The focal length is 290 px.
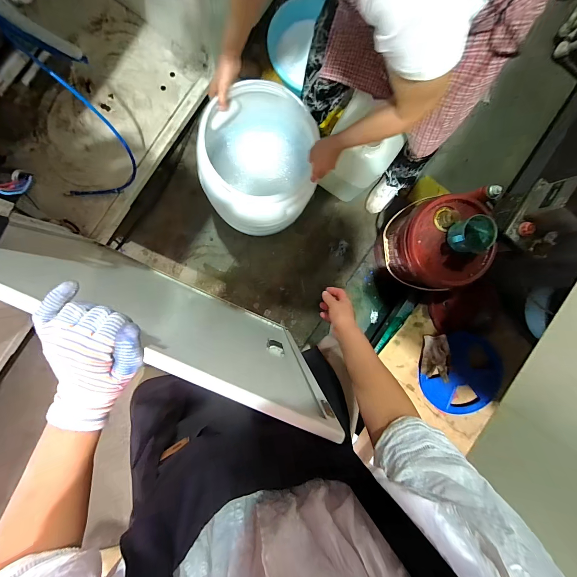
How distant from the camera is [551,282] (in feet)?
2.95

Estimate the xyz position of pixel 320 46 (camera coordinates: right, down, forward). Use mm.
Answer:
(86, -650, 786)

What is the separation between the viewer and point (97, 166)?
3.339 feet

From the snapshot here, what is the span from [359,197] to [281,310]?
0.58m

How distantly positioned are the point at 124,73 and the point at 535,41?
1731mm

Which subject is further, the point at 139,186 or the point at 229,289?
the point at 229,289

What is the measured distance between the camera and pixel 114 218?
1.04m

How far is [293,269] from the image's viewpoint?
123.2 centimetres

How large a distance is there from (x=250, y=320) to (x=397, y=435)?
2.402 feet

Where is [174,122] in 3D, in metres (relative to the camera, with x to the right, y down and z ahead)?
(-0.403, -0.589, 1.040)

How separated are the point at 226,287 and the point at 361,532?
3.438ft

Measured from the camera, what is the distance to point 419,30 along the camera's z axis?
1.048 ft

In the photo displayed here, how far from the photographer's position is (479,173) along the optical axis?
1218mm

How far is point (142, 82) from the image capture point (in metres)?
1.02

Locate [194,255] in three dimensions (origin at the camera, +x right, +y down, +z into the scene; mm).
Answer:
(-385, -136, 1204)

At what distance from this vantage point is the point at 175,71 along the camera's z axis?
1021mm

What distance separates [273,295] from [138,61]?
954 millimetres

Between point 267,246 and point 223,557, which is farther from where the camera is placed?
point 267,246

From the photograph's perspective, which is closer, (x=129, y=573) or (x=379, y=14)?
(x=129, y=573)

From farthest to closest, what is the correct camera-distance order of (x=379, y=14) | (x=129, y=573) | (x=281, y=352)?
(x=281, y=352) > (x=379, y=14) > (x=129, y=573)

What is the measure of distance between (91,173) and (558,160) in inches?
64.71

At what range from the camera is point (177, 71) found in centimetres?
102.0

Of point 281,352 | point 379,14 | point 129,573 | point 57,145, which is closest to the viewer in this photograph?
point 129,573
